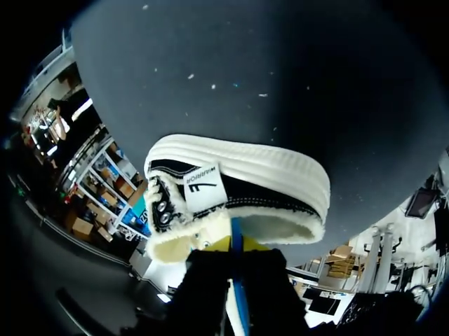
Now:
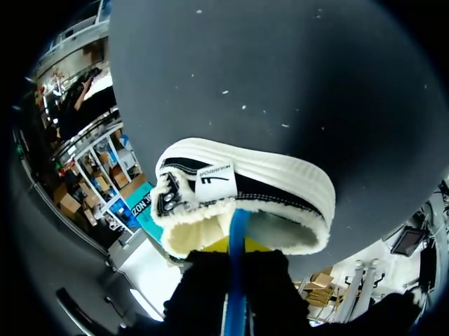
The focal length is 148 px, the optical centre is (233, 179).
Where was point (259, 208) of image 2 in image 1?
moved
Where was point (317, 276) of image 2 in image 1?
[336, 248]
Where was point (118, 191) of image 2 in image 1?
[126, 202]
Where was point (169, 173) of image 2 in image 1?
[157, 177]
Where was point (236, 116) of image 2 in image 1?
[211, 100]
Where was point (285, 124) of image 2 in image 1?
[263, 94]
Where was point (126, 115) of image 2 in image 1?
[112, 127]
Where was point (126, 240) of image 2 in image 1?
[144, 247]
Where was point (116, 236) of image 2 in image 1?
[134, 246]
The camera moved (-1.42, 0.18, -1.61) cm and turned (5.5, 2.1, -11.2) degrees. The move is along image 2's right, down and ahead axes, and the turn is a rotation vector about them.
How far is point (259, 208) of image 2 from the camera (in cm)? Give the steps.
Same point in image 1: it moved, so can't triangulate
Depth by eye ≈ 10.5 cm
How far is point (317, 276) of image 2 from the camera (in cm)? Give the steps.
Same point in image 1: (336, 248)
Lens distortion: too large to triangulate
Depth by eye ≈ 123.6 cm
